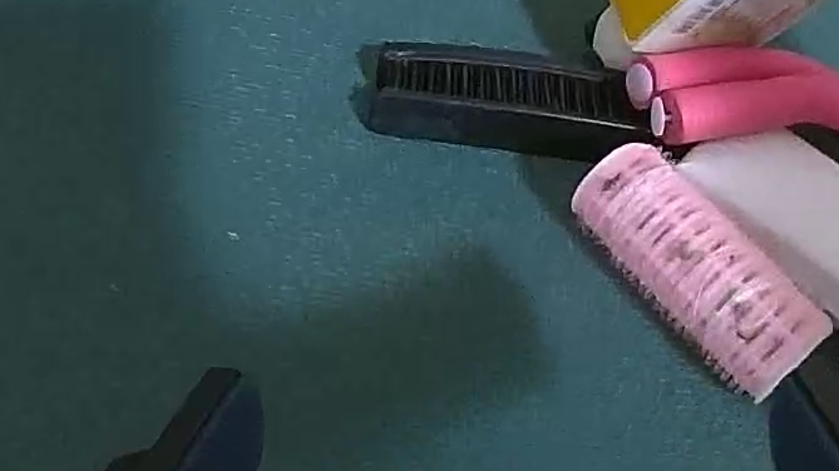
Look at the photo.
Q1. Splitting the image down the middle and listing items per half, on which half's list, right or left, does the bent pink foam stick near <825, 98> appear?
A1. right

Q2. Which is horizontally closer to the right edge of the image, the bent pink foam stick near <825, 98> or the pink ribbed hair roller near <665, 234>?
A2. the bent pink foam stick

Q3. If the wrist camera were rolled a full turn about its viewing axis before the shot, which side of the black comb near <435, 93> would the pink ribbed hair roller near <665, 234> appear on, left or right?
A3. right

